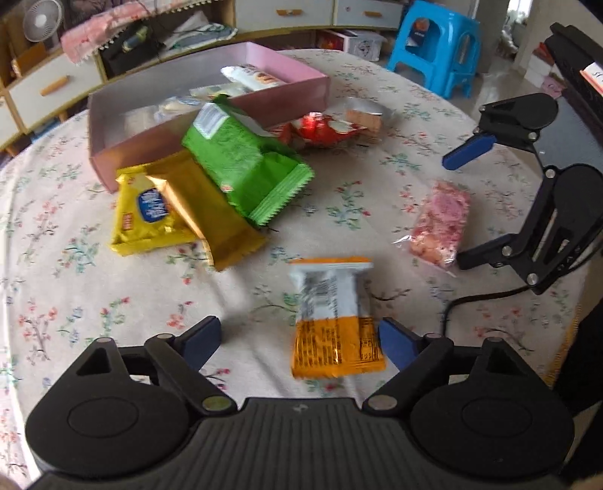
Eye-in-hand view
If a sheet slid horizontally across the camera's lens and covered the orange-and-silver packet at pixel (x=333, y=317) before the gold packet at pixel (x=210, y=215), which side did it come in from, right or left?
right
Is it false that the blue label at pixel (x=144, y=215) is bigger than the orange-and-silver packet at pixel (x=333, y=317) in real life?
yes
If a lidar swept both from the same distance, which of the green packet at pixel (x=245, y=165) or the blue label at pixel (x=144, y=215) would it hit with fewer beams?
the blue label
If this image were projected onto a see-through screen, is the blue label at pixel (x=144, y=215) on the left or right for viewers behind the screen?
right
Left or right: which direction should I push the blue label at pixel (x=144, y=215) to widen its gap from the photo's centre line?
left
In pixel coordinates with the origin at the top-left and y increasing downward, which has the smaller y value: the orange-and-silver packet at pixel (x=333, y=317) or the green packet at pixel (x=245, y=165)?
the green packet
